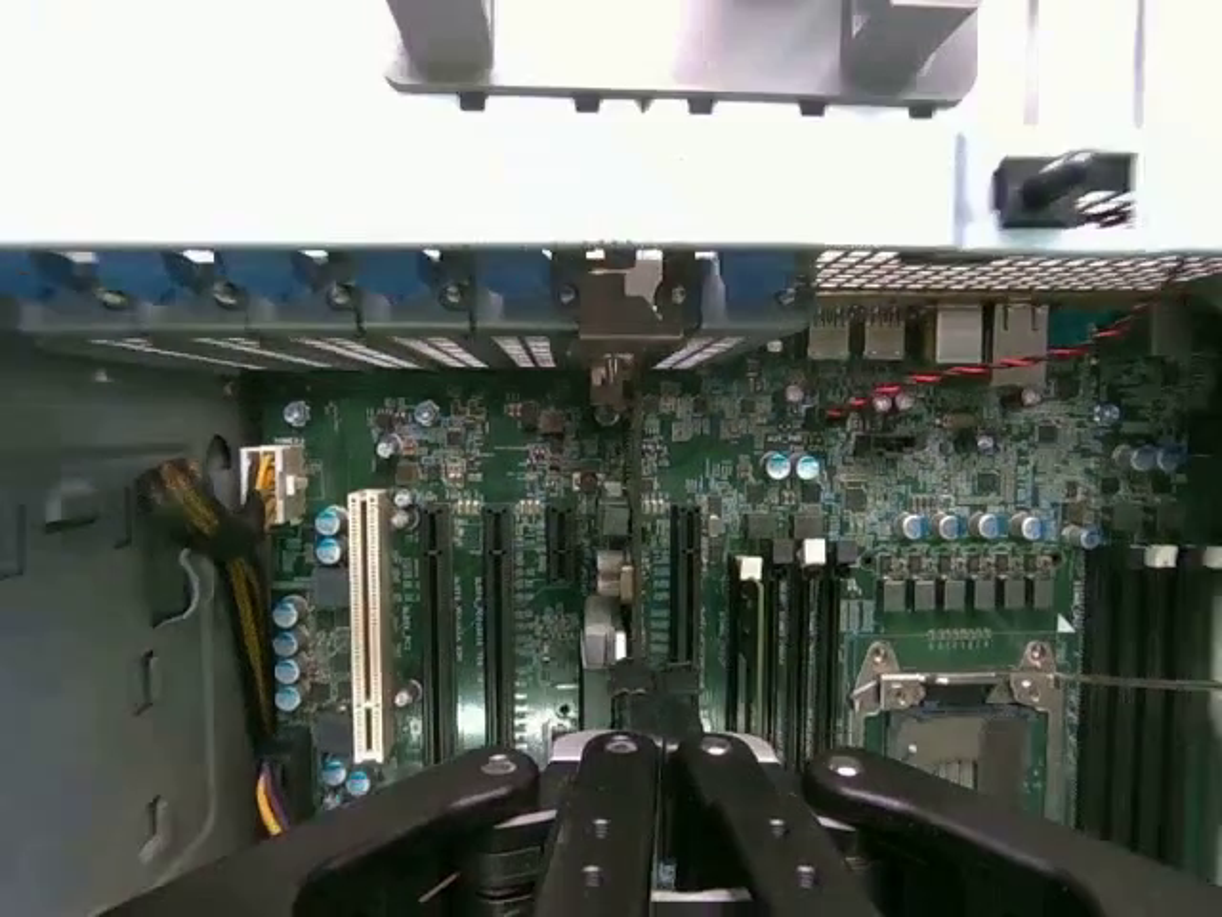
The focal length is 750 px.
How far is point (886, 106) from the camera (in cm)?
26.6
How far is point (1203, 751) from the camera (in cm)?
26.3
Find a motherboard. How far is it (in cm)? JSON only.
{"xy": [829, 543], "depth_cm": 24.2}
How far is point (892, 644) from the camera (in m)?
0.26
